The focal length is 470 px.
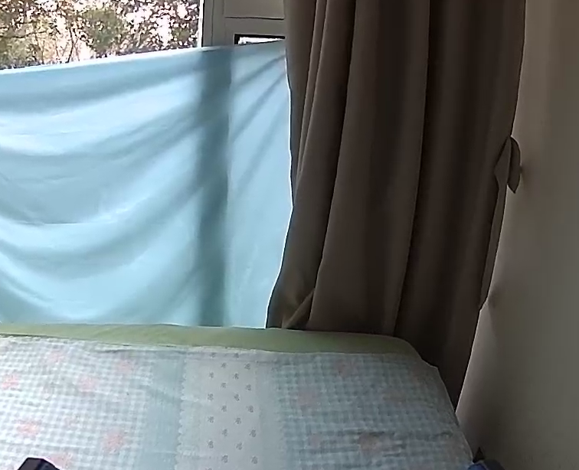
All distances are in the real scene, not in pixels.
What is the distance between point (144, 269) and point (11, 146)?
504mm

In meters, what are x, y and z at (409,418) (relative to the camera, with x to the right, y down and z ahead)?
(0.228, 0.332, 0.807)

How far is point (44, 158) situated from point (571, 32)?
1.231 metres

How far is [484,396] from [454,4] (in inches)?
33.98

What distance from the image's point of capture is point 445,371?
1076 millimetres

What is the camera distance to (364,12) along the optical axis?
81.3cm

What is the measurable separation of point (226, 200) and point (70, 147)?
1.399 ft

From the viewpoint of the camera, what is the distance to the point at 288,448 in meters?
0.722

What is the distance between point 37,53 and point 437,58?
0.953m

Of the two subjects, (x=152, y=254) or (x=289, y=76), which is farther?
(x=152, y=254)

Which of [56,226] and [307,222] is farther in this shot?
[56,226]

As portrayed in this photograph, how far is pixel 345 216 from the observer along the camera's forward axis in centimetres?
96.0

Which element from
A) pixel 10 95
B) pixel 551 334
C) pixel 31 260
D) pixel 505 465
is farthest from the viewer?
pixel 31 260

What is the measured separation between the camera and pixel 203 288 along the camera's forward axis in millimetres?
1258

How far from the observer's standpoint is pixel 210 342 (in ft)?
3.239

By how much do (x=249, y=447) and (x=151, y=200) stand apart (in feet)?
2.262

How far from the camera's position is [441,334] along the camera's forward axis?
107.5 cm

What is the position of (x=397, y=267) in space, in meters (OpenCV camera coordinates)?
(0.245, 0.069, 1.047)

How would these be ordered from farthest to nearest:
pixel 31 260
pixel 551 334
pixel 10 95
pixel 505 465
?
pixel 31 260
pixel 10 95
pixel 505 465
pixel 551 334

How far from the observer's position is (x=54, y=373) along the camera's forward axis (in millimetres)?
841

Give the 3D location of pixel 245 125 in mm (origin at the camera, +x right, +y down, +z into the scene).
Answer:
(-103, -268, 1122)

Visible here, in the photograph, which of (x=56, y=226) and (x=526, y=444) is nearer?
(x=526, y=444)

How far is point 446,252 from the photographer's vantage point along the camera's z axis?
104.6 cm
